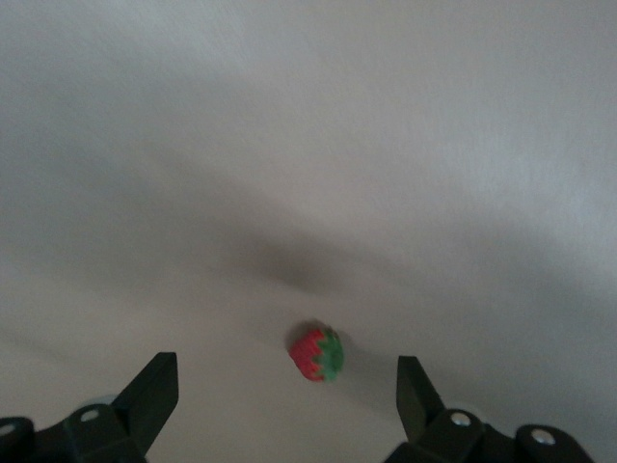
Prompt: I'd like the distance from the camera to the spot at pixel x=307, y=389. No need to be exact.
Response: 26 cm

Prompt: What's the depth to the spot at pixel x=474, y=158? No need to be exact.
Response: 21 cm

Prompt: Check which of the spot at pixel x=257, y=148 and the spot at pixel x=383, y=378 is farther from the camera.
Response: the spot at pixel x=383, y=378

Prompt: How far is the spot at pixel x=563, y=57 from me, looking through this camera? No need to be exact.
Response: 20 cm

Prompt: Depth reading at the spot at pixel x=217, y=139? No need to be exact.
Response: 22 cm

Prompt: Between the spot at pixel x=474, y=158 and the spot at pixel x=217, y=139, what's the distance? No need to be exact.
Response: 15 cm

